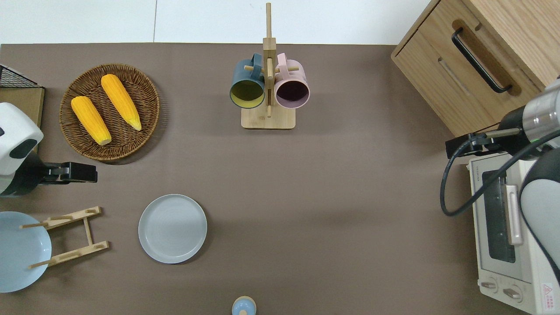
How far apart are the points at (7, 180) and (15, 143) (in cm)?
5.4
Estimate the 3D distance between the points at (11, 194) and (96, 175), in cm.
13.8
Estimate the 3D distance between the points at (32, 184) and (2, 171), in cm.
6.9
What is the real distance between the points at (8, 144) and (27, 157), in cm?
6.5
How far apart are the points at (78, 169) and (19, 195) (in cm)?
8.1
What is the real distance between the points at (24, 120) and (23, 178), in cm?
8.8
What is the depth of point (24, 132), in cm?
37.9
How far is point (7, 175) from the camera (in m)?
0.383
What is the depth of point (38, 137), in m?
0.391
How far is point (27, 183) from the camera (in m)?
0.427
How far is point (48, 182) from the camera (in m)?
0.478
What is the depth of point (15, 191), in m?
0.417
